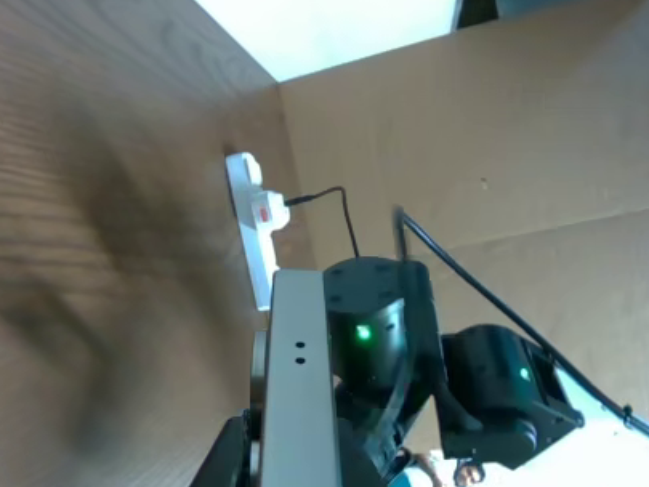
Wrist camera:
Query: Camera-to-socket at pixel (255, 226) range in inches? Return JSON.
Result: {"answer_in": 26.2}
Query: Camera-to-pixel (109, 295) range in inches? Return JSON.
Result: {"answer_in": 14.5}
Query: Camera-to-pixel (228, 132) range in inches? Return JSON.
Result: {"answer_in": 28.3}
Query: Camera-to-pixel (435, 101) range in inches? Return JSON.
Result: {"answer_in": 41.0}
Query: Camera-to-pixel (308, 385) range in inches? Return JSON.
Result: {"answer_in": 3.6}
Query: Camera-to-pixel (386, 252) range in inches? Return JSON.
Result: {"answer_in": 42.5}
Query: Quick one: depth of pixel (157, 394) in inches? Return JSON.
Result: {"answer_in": 15.9}
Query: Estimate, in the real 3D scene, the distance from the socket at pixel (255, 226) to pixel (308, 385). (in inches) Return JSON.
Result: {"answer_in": 23.0}
